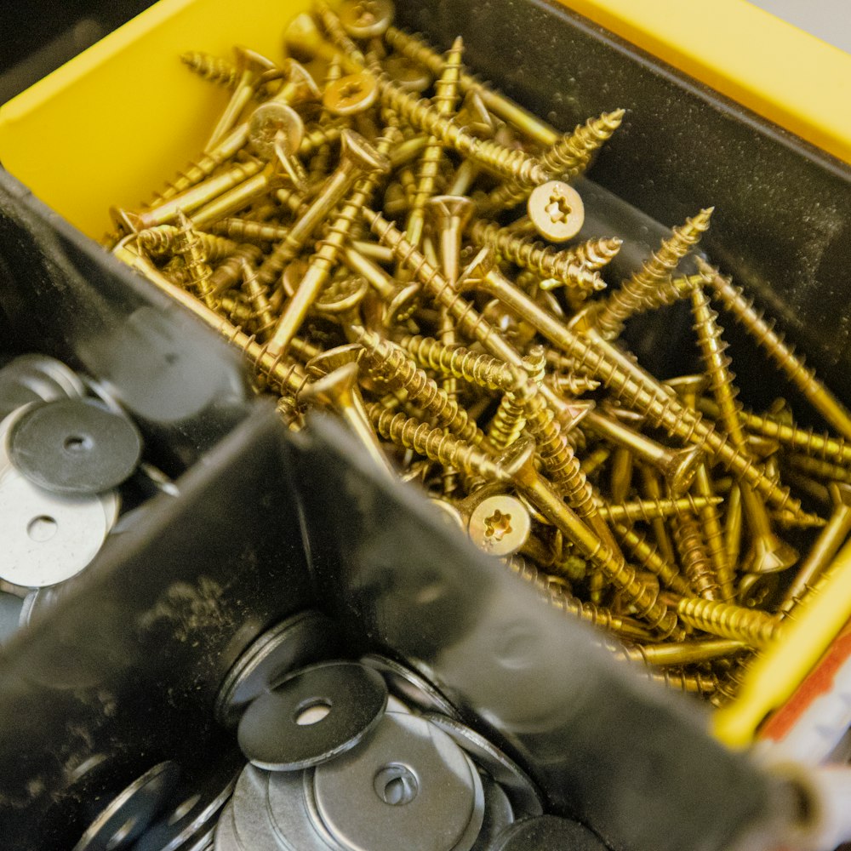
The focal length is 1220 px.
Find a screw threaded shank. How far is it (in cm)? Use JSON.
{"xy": [459, 134], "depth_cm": 21.1}
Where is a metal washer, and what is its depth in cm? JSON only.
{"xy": [321, 735], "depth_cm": 16.9}
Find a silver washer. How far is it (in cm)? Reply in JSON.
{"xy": [493, 764], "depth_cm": 17.4}
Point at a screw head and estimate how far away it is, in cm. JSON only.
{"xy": [499, 524], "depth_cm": 17.9}
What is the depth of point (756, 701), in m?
0.15
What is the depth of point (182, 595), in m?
0.17
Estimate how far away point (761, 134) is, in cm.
19.3
